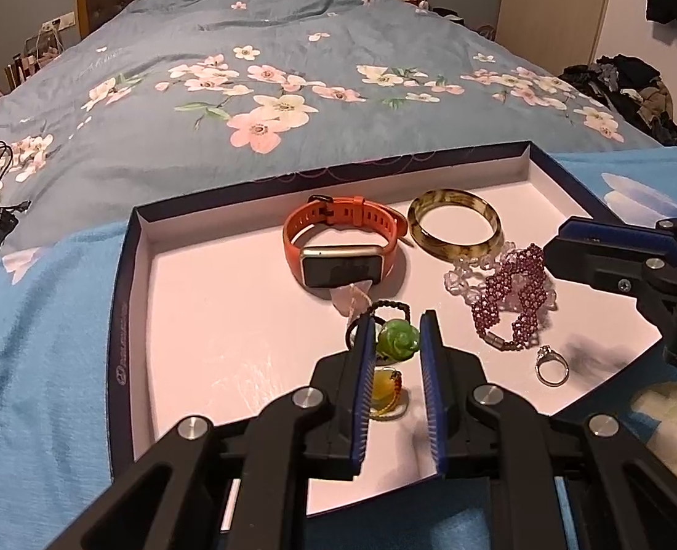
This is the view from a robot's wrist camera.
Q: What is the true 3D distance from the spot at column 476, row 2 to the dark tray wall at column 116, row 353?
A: 269 centimetres.
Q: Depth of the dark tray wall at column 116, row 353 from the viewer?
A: 15 centimetres.
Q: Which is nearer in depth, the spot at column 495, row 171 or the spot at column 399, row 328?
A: The spot at column 399, row 328.
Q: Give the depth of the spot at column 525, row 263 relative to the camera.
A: 19 centimetres.
